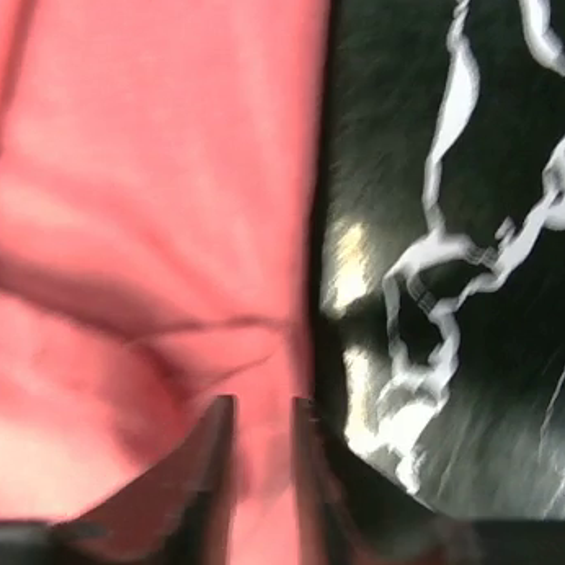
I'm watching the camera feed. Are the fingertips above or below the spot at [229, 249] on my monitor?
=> below
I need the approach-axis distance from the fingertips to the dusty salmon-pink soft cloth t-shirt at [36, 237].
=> 0.069 m
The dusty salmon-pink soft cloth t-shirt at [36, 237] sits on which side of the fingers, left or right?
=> left
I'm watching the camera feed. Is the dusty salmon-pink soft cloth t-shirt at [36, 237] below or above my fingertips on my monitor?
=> above
